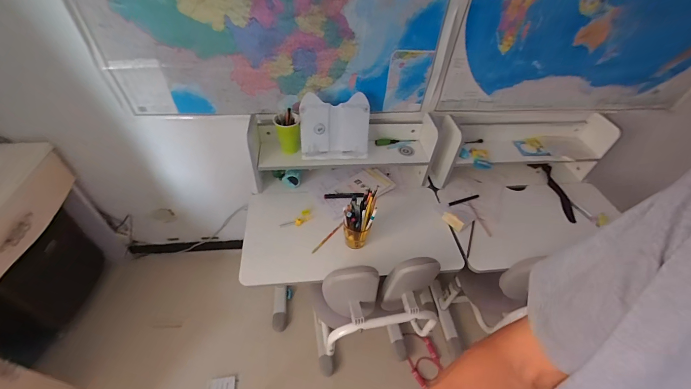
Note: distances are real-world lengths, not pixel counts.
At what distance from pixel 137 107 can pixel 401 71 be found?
0.90 m

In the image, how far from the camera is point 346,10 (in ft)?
2.88

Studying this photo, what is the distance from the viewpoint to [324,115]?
1.00m

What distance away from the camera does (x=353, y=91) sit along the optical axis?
106.6 centimetres

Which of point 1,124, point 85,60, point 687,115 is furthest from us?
point 687,115

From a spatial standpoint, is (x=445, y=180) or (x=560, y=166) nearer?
(x=445, y=180)

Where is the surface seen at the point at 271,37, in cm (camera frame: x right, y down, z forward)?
(-22.0, -46.3, 88.8)

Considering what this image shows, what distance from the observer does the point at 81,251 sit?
1313 millimetres

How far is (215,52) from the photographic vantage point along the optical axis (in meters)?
0.89

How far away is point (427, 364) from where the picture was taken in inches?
51.57

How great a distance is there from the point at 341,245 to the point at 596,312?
75.3 centimetres

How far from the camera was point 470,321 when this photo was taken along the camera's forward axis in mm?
1396

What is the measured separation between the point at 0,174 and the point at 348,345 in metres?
1.36

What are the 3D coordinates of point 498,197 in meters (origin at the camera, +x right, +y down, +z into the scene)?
(0.611, 0.013, 1.199)

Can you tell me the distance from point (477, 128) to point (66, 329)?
1912mm

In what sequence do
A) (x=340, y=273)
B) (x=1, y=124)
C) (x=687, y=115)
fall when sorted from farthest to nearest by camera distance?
(x=687, y=115)
(x=1, y=124)
(x=340, y=273)

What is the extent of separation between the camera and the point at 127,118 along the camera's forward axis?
3.377 ft

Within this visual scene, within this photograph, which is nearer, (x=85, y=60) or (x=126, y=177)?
(x=85, y=60)

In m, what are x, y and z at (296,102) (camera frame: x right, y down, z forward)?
(-0.173, -0.324, 1.056)

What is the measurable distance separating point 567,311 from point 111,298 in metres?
1.77

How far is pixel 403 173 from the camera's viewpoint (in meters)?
1.19

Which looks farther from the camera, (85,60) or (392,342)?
(392,342)

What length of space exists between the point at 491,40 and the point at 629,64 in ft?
1.71
